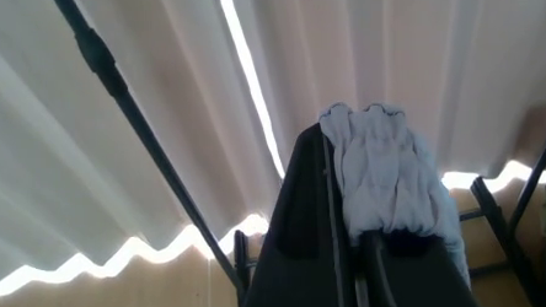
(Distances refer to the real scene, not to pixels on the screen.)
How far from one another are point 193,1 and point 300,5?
18.6 centimetres

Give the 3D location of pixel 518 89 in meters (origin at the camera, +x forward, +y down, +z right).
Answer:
(0.910, -0.154, 0.579)

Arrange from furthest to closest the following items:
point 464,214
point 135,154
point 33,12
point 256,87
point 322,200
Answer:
1. point 464,214
2. point 135,154
3. point 256,87
4. point 33,12
5. point 322,200

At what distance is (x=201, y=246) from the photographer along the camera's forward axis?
4.213ft

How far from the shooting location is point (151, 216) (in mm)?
1162

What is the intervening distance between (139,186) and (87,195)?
154 millimetres

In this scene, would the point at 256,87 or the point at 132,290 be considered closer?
the point at 256,87

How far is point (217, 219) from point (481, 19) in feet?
2.772

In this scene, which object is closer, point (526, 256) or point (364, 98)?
point (364, 98)

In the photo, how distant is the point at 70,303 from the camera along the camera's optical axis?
1.261 m

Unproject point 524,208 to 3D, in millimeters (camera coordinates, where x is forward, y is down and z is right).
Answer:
(970, 138, 634)

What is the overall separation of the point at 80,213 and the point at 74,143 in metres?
0.331

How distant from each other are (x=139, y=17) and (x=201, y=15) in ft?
0.355

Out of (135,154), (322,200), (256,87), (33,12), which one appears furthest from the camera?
(135,154)

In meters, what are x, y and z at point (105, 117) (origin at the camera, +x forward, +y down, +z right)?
(0.872, -0.076, -0.348)

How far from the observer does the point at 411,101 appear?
0.912m

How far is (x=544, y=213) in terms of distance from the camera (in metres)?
0.781

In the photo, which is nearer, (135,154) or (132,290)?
(135,154)

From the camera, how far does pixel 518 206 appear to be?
98.0 centimetres

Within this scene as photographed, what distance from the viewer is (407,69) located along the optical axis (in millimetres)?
841

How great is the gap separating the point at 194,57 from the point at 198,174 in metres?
0.338

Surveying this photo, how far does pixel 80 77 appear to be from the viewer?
79.0cm

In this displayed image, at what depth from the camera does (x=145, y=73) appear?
78.7cm
